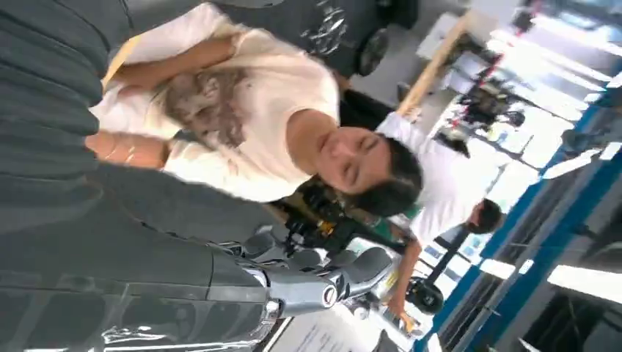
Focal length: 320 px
Of point (470, 17) and point (324, 201), which sits deeper in the scene?

point (470, 17)

Depth reading at point (437, 42)?

258.1 centimetres

Find the real distance, not the image one, between point (284, 109) and point (272, 138).

7.9 centimetres

Depth to point (139, 67), please.

85.7 centimetres

From where this photo was taken, how far away is point (284, 109)?

80.6 centimetres

I want to know how far point (272, 138) is from the camera.

81.4 centimetres

Distance of point (169, 64) from camera < 47 centimetres? Yes or no?

no

Please compute the straight-line distance between point (169, 64) and point (470, 17).

259.8 centimetres

